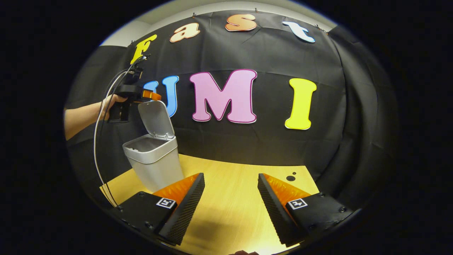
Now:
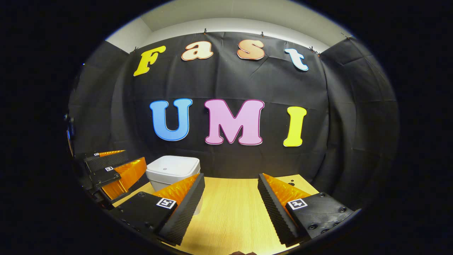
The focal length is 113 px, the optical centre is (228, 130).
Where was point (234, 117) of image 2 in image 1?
[221, 89]
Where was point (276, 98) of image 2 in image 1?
[273, 67]
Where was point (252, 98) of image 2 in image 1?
[242, 68]
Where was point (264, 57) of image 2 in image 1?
[256, 28]
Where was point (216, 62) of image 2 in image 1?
[202, 37]
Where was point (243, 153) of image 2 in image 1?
[234, 132]
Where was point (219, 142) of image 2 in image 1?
[206, 118]
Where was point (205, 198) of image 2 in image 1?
hidden
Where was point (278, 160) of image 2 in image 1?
[278, 146]
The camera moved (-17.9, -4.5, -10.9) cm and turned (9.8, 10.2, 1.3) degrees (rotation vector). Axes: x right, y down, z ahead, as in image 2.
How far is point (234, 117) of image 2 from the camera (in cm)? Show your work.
In image 1: (221, 89)
Lens distortion: too large to triangulate
Estimated depth ~ 68.0 cm
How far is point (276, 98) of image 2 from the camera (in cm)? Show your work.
In image 1: (273, 67)
Lens distortion: too large to triangulate
Estimated depth ~ 66.5 cm
